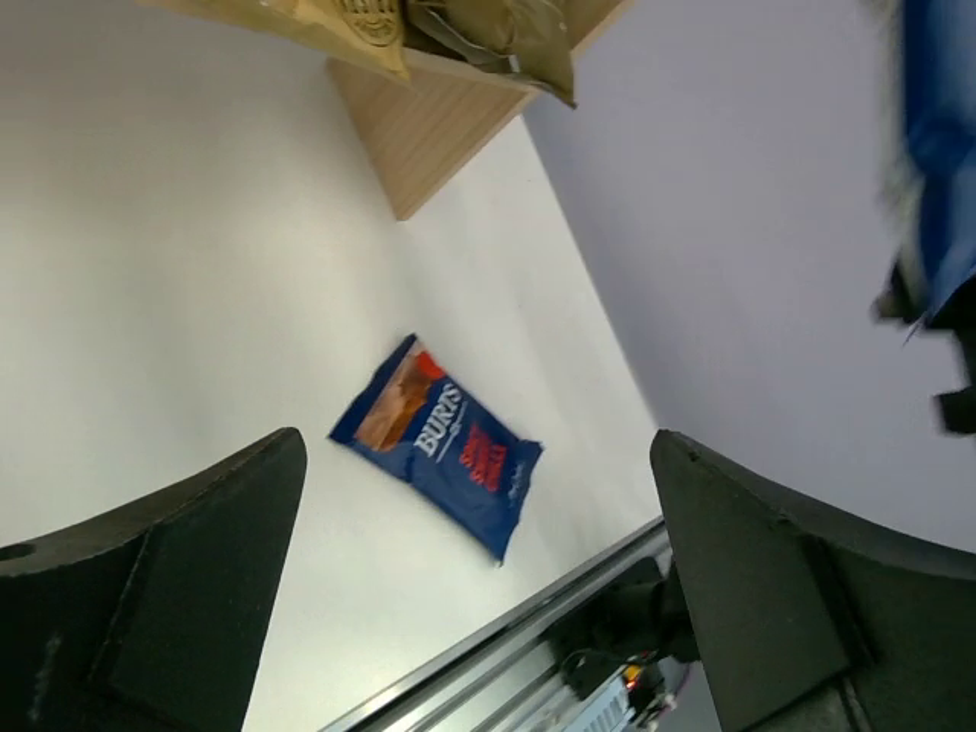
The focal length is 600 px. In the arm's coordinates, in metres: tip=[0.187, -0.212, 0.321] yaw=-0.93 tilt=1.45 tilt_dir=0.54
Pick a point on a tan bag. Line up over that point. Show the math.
Tan bag: pixel (360, 31)
Spot straight below the gripper: (145, 606)
Error right in the image ≈ -0.027 m (measured in the arm's xy plane; from this camera angle, the point appears right of the landing spot)
Error up in the image ≈ 0.256 m
Image right, in the arm's axes = (cos(yaw), sin(yaw)) = (cos(-0.93), sin(-0.93)) = (0.598, -0.802)
Image up, in the arm's axes = (-sin(yaw), cos(yaw)) = (0.802, 0.598)
Move = error right × image right + error up × image up = -0.027 × (0.598, -0.802) + 0.256 × (0.802, 0.598) = (0.189, 0.175) m
New position = tip + move = (0.187, -0.212) + (0.189, 0.175) = (0.376, -0.037) m
Length of the move = √(0.189² + 0.175²) = 0.258 m
Lined up before moving (within 0.02 m)? 0.258 ≥ 0.02, so no
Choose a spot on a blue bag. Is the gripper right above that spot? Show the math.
Blue bag: pixel (412, 423)
Spot straight below the gripper: (145, 606)
Error right in the image ≈ 0.160 m
Error up in the image ≈ 0.164 m
Image right, in the arm's axes = (cos(yaw), sin(yaw)) = (cos(-0.93), sin(-0.93)) = (0.598, -0.802)
Image up, in the arm's axes = (-sin(yaw), cos(yaw)) = (0.802, 0.598)
Move = error right × image right + error up × image up = 0.160 × (0.598, -0.802) + 0.164 × (0.802, 0.598) = (0.227, -0.030) m
New position = tip + move = (0.187, -0.212) + (0.227, -0.030) = (0.414, -0.242) m
Length of the move = √(0.227² + (-0.030)²) = 0.229 m
Lined up (within 0.02 m)? 0.229 ≥ 0.02, so no
